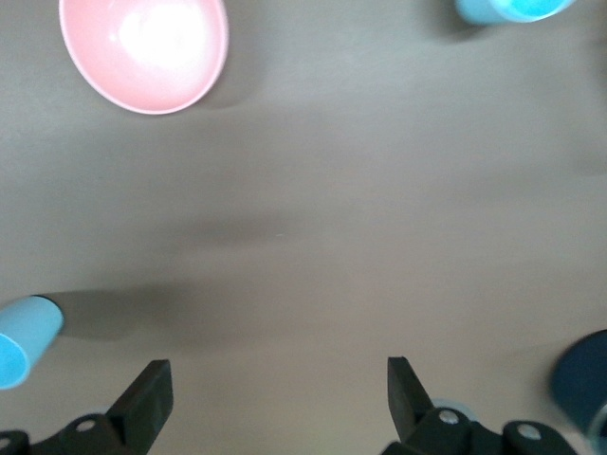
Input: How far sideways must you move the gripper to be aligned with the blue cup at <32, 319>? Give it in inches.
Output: left: 11.6 inches
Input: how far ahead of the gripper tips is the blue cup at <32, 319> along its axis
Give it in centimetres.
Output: 24.3 centimetres
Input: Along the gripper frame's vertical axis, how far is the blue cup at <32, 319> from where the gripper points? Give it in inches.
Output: down: 2.8 inches
